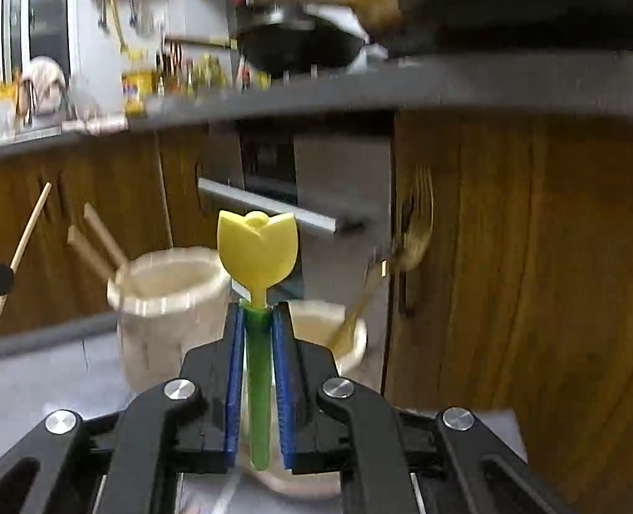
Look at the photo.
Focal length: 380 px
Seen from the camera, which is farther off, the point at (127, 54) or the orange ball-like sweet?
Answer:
can't see any orange ball-like sweet
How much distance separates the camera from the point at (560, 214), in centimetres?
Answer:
27.8
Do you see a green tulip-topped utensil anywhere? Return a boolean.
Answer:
true
